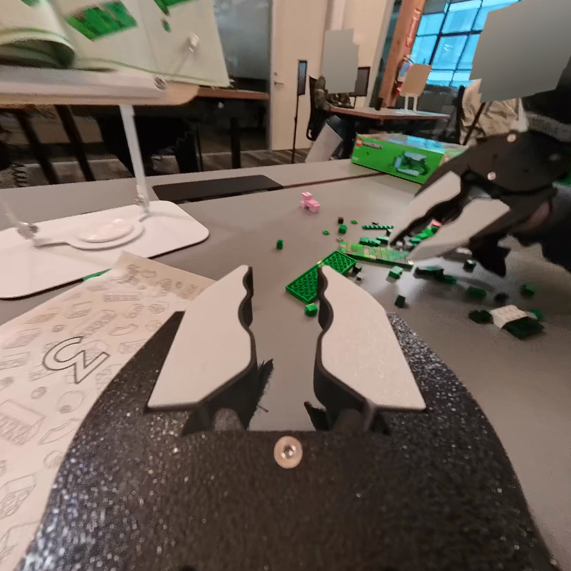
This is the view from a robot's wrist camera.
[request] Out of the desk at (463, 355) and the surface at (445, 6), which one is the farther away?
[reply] I think the surface at (445, 6).
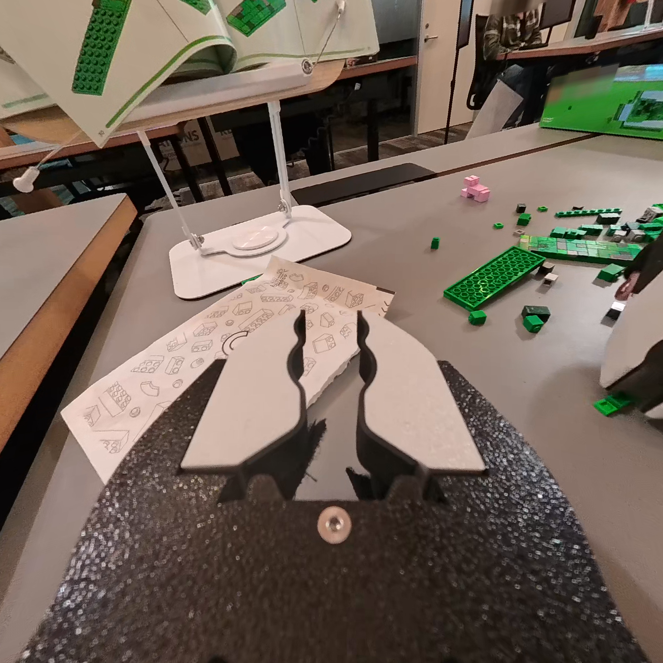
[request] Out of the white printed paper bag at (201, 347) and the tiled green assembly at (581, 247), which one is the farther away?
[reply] I think the tiled green assembly.
